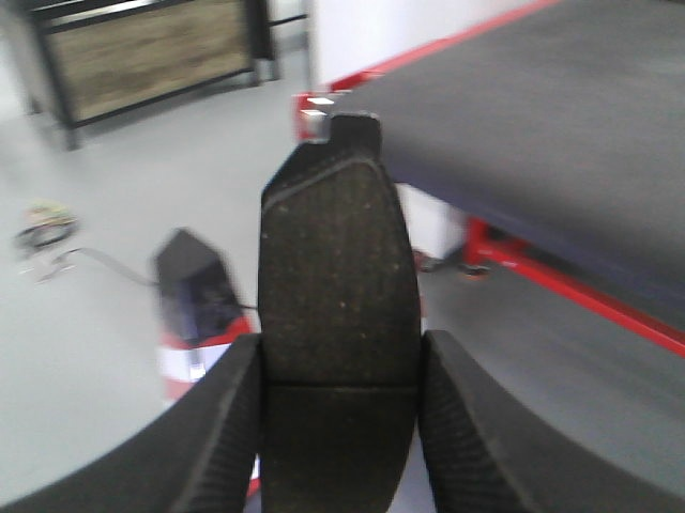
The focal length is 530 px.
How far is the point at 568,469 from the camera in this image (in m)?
0.068

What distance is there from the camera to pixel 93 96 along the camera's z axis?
2.632 m

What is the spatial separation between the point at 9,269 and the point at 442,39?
1705mm

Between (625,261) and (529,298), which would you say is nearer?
(625,261)

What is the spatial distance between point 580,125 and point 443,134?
7.37 inches

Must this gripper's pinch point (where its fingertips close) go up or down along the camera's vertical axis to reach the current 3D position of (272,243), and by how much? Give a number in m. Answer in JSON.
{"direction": "up", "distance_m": 0.029}

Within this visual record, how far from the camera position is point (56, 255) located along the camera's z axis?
1.975 m

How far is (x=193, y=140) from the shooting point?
8.879 ft

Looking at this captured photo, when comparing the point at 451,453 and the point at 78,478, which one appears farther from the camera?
the point at 451,453

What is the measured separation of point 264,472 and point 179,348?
2.753 ft

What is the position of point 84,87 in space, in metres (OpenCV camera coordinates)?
(-1.252, -0.745, 2.579)

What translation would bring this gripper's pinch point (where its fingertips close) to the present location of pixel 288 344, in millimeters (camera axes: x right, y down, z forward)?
(-13, -5, 3)

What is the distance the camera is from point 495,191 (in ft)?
2.312

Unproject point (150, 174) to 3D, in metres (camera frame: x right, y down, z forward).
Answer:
(-0.884, -0.303, 2.442)

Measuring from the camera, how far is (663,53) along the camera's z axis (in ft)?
2.930

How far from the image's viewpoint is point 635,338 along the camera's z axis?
152.2 centimetres

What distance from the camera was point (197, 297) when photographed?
0.856 meters

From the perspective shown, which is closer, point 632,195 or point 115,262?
point 632,195

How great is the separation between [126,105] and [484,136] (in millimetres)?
2465

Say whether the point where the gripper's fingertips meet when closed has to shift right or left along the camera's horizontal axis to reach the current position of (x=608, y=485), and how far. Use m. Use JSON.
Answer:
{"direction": "right", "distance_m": 0.032}

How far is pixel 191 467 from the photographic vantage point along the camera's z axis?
6.7 centimetres

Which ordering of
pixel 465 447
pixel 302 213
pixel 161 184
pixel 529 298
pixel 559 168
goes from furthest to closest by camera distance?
1. pixel 161 184
2. pixel 529 298
3. pixel 559 168
4. pixel 302 213
5. pixel 465 447

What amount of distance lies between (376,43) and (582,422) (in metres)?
1.126

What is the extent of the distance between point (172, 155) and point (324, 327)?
8.631 ft

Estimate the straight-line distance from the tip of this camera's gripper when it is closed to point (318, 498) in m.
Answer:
0.032

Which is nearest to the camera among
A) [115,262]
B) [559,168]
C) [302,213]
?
[302,213]

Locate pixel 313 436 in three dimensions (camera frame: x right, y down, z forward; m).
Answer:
(-0.006, 0.044, 0.118)
